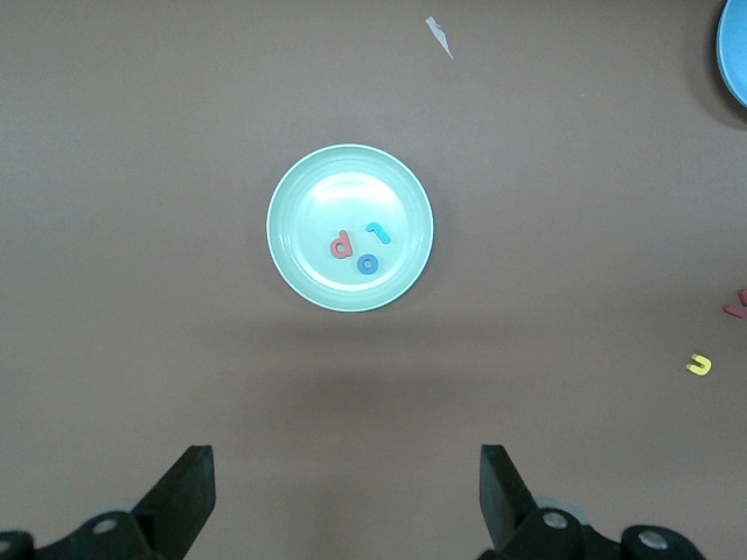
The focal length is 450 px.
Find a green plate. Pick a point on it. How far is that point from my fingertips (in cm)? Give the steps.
Where the fingertips would meet: pixel (348, 456), depth ≈ 16.4 cm
Green plate: pixel (348, 215), depth ≈ 55.2 cm
Forward = object depth - fingertip depth = 55.2 - 16.4 = 38.8 cm
Right of the fingertips ≈ -2.5 cm
Down from the fingertips ≈ -14.7 cm
Distance = √(forward² + right² + down²) = √(38.8² + (-2.5)² + (-14.7)²) = 41.6 cm
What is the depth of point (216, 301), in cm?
57.1
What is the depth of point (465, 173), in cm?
55.1
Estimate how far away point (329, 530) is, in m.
0.609
